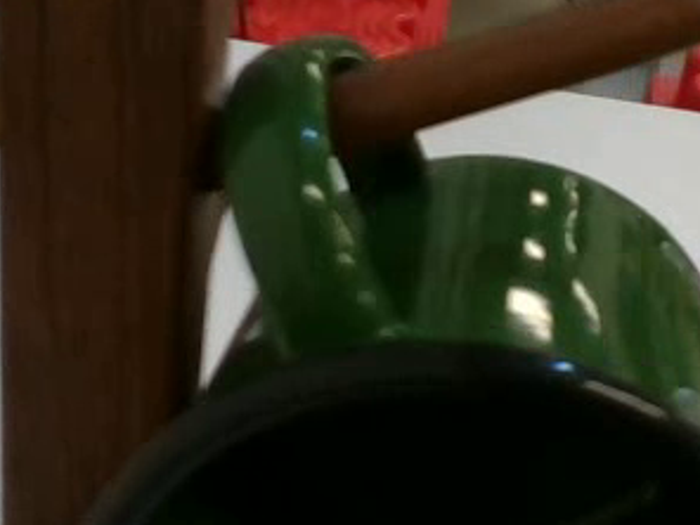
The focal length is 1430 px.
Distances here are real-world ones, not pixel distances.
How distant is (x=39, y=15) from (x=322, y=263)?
0.043 meters

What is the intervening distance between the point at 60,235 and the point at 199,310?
0.022 meters

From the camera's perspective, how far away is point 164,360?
186mm

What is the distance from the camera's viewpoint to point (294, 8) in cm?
98.6

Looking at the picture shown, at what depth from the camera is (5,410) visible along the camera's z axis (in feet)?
0.633

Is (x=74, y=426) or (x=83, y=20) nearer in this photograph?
(x=83, y=20)

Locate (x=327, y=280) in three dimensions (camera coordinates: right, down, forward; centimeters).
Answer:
(-0.2, 0.2, 14.3)

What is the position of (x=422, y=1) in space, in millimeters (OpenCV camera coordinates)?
(54, -195, 1067)

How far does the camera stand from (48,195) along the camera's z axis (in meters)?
0.172

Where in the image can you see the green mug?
(538,294)

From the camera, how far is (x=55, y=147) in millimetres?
168

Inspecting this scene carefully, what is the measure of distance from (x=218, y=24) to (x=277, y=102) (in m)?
0.012

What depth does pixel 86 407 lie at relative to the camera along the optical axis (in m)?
0.189

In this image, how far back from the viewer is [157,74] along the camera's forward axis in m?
0.162

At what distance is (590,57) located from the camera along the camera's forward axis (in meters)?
0.157

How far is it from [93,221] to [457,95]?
0.046m
